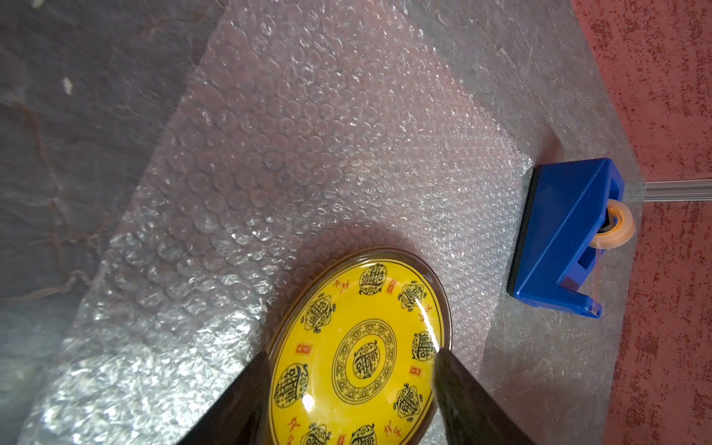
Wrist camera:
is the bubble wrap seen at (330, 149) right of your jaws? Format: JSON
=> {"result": false}
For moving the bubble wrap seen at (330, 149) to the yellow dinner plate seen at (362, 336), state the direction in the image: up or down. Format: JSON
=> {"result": "down"}
